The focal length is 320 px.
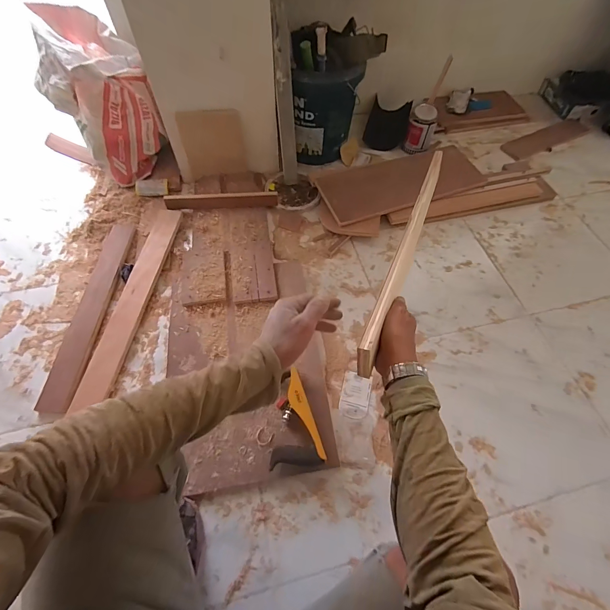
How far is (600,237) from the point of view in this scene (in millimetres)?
1038

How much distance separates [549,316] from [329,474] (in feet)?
2.433

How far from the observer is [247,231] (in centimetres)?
103.3

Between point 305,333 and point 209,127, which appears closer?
point 305,333

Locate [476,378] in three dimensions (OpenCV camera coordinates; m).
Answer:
(0.432, 0.186, 0.814)

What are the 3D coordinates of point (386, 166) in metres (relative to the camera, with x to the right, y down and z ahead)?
(0.276, -0.467, 1.093)

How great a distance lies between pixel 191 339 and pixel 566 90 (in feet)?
5.806

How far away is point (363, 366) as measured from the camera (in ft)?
1.453

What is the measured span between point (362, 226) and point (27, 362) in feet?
3.259

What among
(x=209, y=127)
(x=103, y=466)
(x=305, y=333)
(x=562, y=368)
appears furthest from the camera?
(x=209, y=127)

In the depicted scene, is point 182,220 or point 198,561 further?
point 182,220

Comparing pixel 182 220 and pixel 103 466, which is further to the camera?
pixel 182 220

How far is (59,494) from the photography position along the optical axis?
273 millimetres

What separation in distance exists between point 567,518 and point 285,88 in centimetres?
126.8

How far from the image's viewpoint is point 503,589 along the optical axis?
28.3cm

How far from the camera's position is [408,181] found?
1.031 meters

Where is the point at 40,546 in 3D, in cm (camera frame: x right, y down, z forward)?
(-21.1, 19.3, 25.8)

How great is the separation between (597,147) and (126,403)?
1.803 metres

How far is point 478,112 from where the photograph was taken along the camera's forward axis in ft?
4.477

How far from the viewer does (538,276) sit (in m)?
0.968

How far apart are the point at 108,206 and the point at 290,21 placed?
838 mm

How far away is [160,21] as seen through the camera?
797 millimetres

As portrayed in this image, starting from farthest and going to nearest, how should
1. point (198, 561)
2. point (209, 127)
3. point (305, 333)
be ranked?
1. point (209, 127)
2. point (198, 561)
3. point (305, 333)
